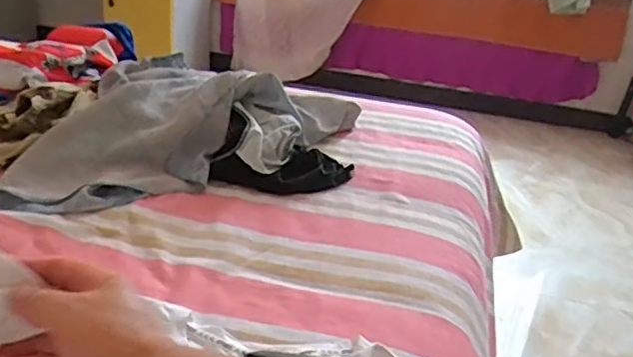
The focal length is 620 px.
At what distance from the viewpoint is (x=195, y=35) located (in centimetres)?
263.0

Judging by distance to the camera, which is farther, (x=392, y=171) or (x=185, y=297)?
(x=392, y=171)

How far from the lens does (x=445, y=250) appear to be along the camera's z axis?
2.601 ft

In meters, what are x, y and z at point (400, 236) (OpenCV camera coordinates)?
(0.110, 0.075, 0.808)

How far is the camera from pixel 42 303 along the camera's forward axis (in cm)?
34.7

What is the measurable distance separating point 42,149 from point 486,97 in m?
2.309

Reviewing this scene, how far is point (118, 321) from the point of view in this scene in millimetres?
328

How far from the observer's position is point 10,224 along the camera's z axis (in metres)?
0.733

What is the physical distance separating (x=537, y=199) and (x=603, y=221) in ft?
0.759

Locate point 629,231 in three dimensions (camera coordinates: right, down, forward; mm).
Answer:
(1001, 169, 1982)

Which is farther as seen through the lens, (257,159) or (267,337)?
(257,159)

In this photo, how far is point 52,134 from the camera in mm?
881

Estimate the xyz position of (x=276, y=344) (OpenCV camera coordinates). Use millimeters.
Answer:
(-39, 160, 598)

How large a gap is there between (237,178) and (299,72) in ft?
6.624

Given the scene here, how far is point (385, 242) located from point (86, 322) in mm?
506

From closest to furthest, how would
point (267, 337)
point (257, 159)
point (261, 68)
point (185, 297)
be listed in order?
1. point (267, 337)
2. point (185, 297)
3. point (257, 159)
4. point (261, 68)

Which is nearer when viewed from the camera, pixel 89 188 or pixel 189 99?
pixel 89 188

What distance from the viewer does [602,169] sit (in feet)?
8.025

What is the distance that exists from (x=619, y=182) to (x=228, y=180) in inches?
74.73

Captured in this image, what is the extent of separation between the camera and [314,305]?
0.662 metres

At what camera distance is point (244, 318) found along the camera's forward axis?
641 mm

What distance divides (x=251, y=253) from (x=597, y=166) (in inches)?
83.48

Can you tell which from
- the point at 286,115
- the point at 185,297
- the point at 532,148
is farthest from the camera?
the point at 532,148
